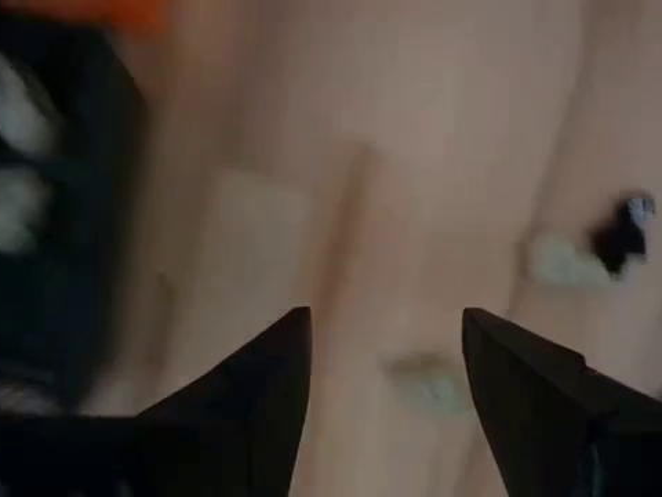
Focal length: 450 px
- the surface at x=528, y=177 distance to camera (metres): 0.182
- range to the surface at x=257, y=131 (metres): 0.187
- lens-to-surface at x=373, y=304 distance (metres): 0.190
- the surface at x=403, y=202 depth (from camera) (metres): 0.186
